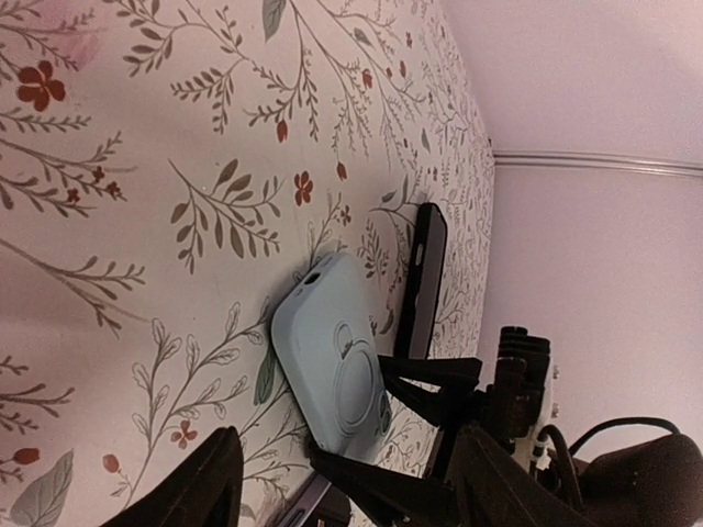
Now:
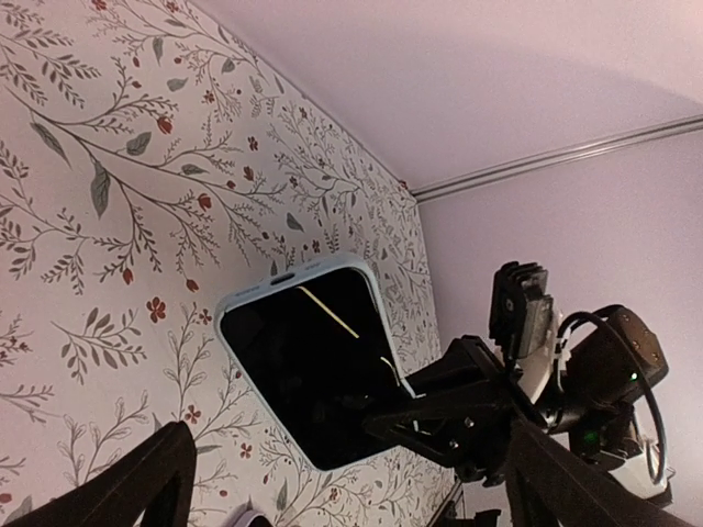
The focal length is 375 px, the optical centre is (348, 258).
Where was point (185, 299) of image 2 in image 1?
[332, 185]
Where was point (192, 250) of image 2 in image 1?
[349, 129]
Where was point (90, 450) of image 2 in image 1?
[180, 380]
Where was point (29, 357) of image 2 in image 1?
[117, 210]
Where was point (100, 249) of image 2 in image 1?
[258, 81]
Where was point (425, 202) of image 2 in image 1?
[501, 166]
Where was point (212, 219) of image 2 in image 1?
[370, 101]
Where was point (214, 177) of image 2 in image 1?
[378, 54]
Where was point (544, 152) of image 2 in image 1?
[630, 155]
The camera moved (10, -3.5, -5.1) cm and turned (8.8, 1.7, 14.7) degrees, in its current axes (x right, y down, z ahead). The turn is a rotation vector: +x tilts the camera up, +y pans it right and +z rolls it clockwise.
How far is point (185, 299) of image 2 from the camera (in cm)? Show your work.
Match in image 1: (332, 185)
Lens distortion: too large to triangulate
Depth by eye ≈ 25.9 cm
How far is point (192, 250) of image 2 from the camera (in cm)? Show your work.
Match in image 1: (349, 129)
Lens distortion: too large to triangulate
Depth by eye ≈ 27.6 cm
